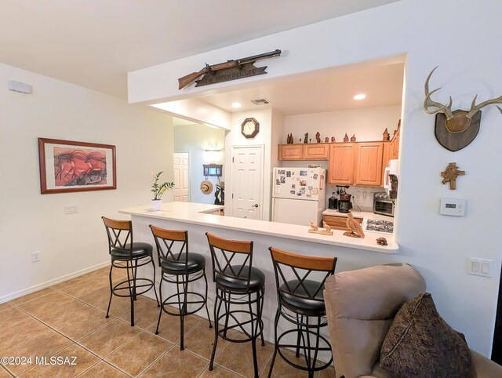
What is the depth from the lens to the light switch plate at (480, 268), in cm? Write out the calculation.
Edges: (467, 267), (492, 267)
True size parallel to the image plane ~ 16.4 cm
Size in pixels = 492 - 467 = 25 px
Focal length ~ 230 px
Depth = focal length * true size / size in pixels = 230 * 16.4 / 25 = 150.9 cm
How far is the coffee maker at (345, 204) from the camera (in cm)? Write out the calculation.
Edges: (345, 193), (345, 212)
True size parallel to the image plane ~ 35.9 cm
Size in pixels = 212 - 193 = 19 px
Depth = focal length * true size / size in pixels = 230 * 35.9 / 19 = 434.6 cm
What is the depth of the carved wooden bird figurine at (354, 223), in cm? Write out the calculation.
Edges: (350, 210), (350, 236)
True size parallel to the image plane ~ 21.8 cm
Size in pixels = 236 - 210 = 26 px
Depth = focal length * true size / size in pixels = 230 * 21.8 / 26 = 192.8 cm
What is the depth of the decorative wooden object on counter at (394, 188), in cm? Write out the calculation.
Edges: (393, 174), (393, 199)
True size parallel to the image plane ~ 23.0 cm
Size in pixels = 199 - 174 = 25 px
Depth = focal length * true size / size in pixels = 230 * 23.0 / 25 = 211.6 cm
